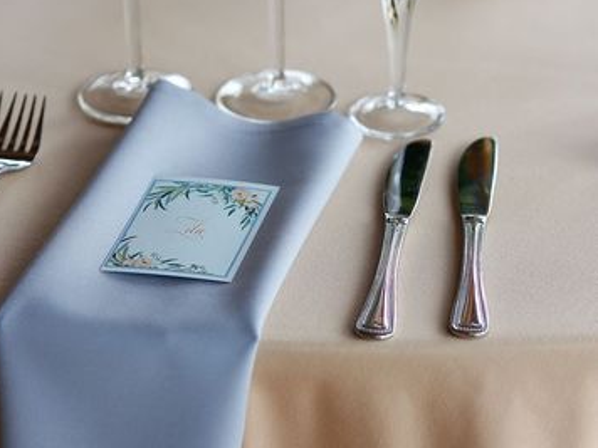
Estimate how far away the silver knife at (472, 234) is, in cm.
139.9
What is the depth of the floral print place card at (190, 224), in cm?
139.5
